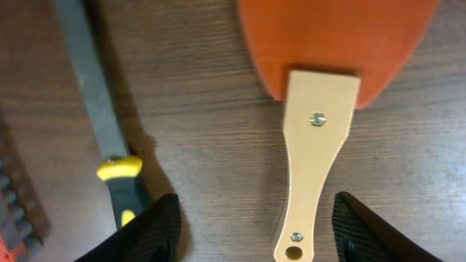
**Measured horizontally, which side edge of the photo is a longer distance from the pale wooden handle at (x=314, y=167): right or left?**
Left.

**If the robot must leave behind whichever item appears nearer the bottom of the photo, which of the pale wooden handle at (x=314, y=167) or the orange blade at (x=335, y=22) does it take?**
The orange blade.

**Which half of the photo would you search to find the orange blade at (x=335, y=22), right or left?**
Right.

**Which half of the photo could be discarded by mistake without losing the pale wooden handle at (x=314, y=167), left or right?**
Left.

